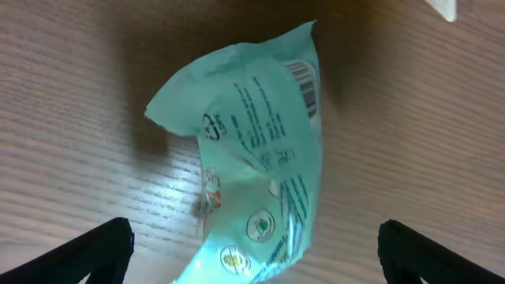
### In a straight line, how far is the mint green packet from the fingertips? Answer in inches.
The gap is 1.9 inches.

